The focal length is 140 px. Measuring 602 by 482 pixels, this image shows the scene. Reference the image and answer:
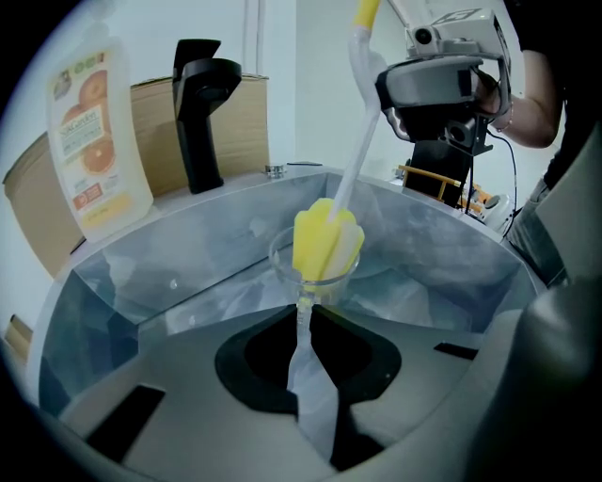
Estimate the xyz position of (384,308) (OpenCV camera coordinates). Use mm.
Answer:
(121, 100, 177)

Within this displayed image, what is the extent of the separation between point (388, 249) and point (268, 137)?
34.6cm

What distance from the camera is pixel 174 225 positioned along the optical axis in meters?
0.129

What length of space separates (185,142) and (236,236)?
0.143 metres

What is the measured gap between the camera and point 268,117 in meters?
0.260

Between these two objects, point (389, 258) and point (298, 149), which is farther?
point (298, 149)

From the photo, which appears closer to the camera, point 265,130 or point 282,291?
point 282,291

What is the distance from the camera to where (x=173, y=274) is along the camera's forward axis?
5.92 inches

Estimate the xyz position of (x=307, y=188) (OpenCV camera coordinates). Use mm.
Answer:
(11, -88, 238)

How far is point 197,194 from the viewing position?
163 mm

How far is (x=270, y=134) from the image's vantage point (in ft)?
0.931

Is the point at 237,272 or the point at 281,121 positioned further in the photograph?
the point at 281,121

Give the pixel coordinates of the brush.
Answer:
(325,239)

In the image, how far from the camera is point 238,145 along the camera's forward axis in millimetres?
245

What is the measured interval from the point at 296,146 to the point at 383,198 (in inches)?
10.93

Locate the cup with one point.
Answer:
(329, 291)

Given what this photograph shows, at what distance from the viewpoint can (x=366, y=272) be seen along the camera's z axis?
0.233m

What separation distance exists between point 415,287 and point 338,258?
189 millimetres

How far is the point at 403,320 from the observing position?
159 millimetres
